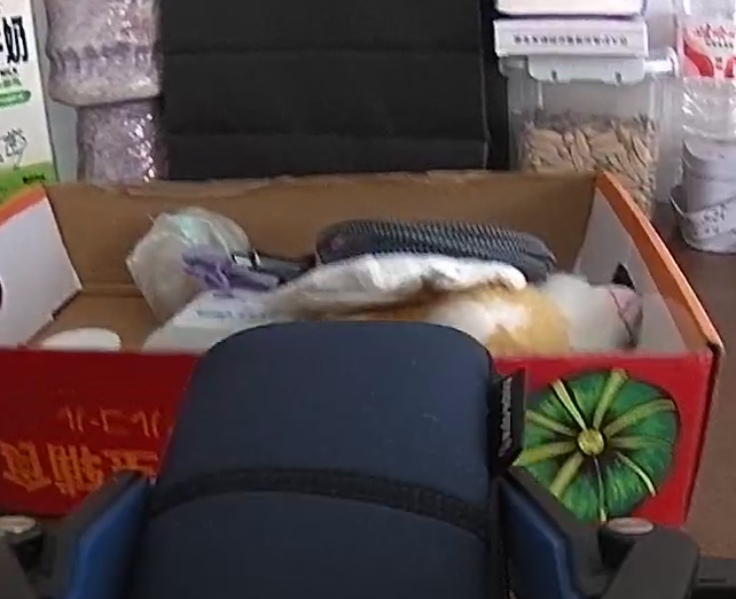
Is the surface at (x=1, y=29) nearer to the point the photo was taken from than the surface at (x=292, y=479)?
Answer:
No.
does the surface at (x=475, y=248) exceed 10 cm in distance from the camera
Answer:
Yes.
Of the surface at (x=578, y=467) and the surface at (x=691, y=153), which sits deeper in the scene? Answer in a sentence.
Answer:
The surface at (x=691, y=153) is the more distant one.
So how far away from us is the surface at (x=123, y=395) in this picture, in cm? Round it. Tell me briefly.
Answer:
Depth: 26 cm.
